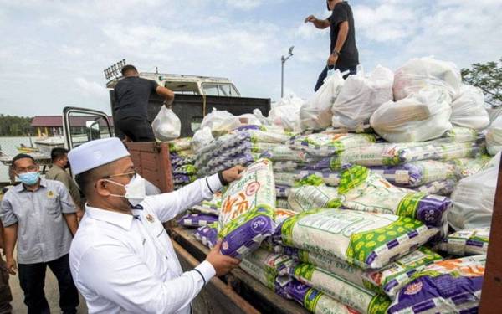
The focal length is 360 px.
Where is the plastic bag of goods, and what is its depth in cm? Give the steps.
Position in the image: (355, 235)
Edges: (281, 230), (433, 235)
Size in pixels = √((433 − 281)² + (235 − 230)²) = 152 px
Real size ≈ 55.3 cm
Distance from the camera = focal length × real size ÷ size in pixels = 360 × 55.3 ÷ 152 = 131.0 cm
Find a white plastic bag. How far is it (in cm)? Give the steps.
Position in the image: (414, 116)
Edges: (373, 128), (450, 107)
Size in pixels = √((450 − 373)² + (128 − 107)²) = 80 px
Real size ≈ 40.8 cm
Distance from the camera = focal length × real size ÷ size in pixels = 360 × 40.8 ÷ 80 = 183.6 cm
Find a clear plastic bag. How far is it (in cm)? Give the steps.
Position in the image: (166, 125)
Edges: (165, 106), (167, 140)
Size in pixels = √((167 − 165)² + (140 − 106)²) = 34 px
Real size ≈ 33.6 cm
Distance from the camera = focal length × real size ÷ size in pixels = 360 × 33.6 ÷ 34 = 355.8 cm
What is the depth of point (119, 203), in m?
1.60
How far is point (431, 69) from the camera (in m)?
1.99
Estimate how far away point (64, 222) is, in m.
3.18
